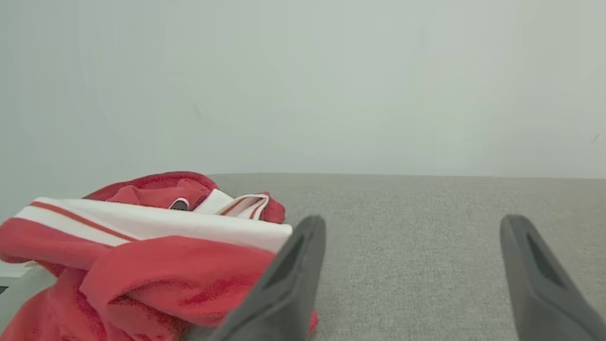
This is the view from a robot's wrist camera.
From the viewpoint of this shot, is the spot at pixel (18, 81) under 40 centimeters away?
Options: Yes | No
No

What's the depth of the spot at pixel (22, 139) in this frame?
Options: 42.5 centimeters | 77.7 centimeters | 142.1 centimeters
77.7 centimeters

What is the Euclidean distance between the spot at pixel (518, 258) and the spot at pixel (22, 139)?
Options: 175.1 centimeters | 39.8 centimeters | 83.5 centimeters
83.5 centimeters

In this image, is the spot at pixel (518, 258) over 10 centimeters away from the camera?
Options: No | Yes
No

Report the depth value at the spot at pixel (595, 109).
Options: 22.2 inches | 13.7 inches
22.2 inches

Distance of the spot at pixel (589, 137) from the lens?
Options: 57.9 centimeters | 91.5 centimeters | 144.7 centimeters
57.9 centimeters

